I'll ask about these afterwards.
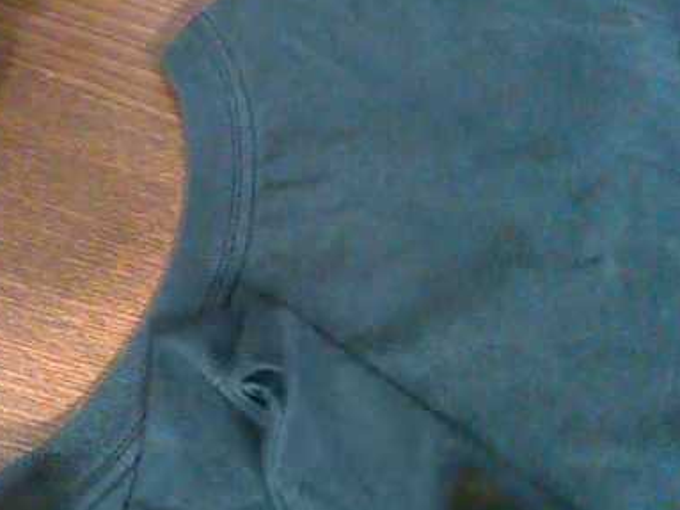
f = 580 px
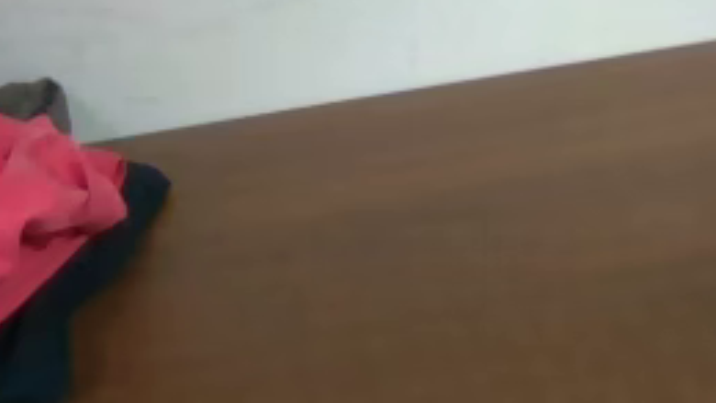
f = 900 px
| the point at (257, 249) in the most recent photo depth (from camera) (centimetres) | 47.7 |
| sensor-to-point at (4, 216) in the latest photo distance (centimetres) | 38.3 |
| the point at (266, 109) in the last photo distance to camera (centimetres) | 63.1 |
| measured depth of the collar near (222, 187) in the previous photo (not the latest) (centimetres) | 20.7 |
